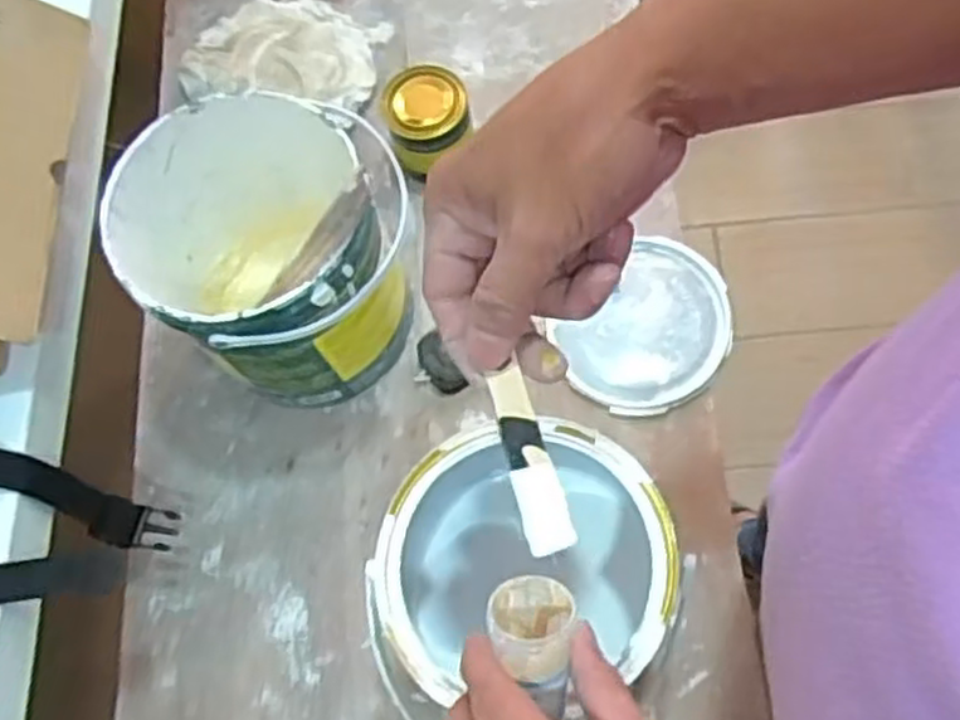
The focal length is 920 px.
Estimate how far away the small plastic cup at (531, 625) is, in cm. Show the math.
Endpoints: (531, 575), (531, 688)
Physical span ≈ 5.2 cm
Span in the image = 688 − 575 = 113 px
Depth = focal length × physical span ÷ span in the image = 920 × 5.2 ÷ 113 = 42.3 cm
